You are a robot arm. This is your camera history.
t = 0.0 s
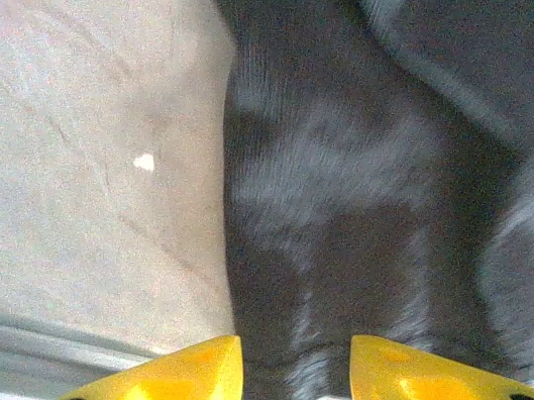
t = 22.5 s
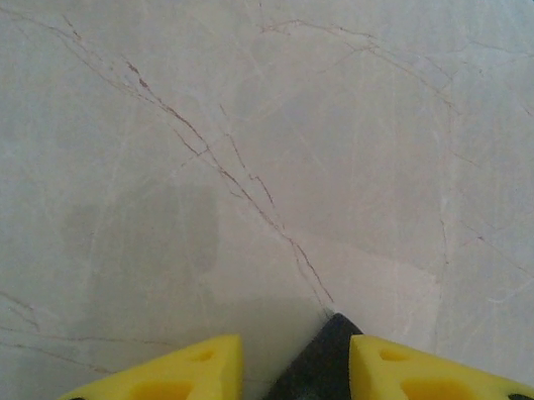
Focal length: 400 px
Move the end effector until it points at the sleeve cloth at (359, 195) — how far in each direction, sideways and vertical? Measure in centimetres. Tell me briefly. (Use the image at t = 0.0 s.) Correction is 1.8 cm to the right and 2.7 cm up.
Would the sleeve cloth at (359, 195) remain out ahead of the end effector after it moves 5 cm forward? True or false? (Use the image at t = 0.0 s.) False.
